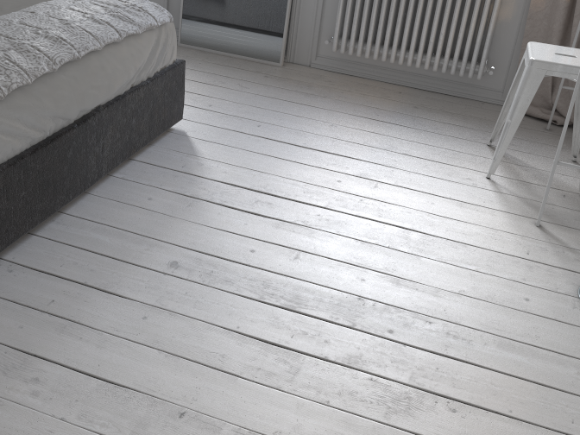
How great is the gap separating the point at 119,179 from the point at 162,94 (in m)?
0.46

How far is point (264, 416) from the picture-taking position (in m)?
1.93

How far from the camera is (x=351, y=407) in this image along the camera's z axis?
2.00 meters

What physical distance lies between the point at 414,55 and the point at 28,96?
247 cm

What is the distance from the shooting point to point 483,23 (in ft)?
13.1

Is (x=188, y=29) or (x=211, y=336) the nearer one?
(x=211, y=336)

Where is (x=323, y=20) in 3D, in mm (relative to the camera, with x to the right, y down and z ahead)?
(190, -1130, 4392)

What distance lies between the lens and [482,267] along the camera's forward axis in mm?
2697

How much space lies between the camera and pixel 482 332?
2.36 m

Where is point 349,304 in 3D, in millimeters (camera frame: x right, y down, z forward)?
(187, 271, 2410)

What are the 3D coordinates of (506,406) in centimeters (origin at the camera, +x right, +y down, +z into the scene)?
(58, 50, 208)

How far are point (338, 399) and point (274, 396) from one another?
17cm

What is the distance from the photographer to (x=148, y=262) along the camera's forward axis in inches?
97.9

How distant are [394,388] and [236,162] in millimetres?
1433

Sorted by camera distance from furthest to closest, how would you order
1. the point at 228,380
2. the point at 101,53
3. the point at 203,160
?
the point at 203,160 > the point at 101,53 > the point at 228,380

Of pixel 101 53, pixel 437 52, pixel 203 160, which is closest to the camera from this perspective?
pixel 101 53

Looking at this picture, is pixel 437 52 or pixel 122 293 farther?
pixel 437 52

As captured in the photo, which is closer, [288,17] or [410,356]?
[410,356]

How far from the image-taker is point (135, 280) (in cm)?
239

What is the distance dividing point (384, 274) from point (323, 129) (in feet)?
4.09

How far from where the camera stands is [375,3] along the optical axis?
413 centimetres

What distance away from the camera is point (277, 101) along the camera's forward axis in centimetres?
393

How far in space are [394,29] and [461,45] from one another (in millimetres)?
390
